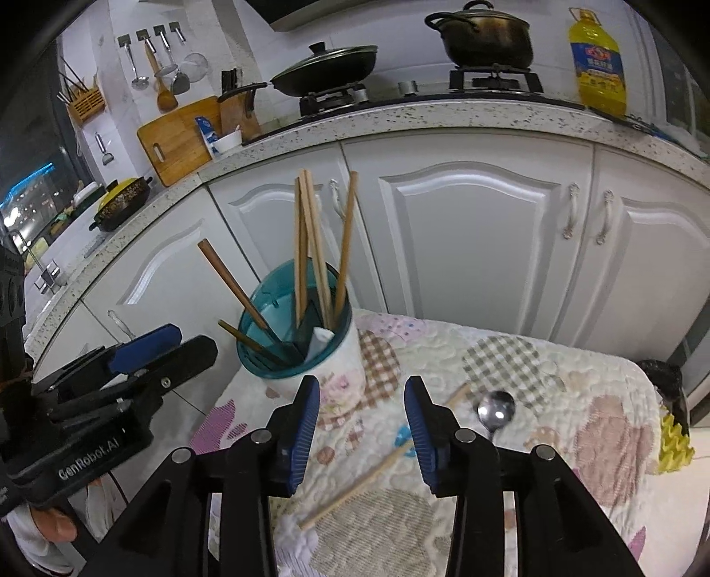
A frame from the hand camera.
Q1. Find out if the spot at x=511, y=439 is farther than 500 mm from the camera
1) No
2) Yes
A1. 1) No

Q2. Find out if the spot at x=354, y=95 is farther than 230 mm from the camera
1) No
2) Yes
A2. 2) Yes

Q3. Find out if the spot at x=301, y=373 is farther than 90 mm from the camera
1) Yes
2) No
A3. 1) Yes

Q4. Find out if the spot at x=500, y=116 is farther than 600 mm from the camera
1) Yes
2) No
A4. 2) No

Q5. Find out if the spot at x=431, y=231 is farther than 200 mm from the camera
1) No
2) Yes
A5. 2) Yes

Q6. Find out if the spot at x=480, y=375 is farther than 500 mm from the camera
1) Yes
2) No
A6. 2) No

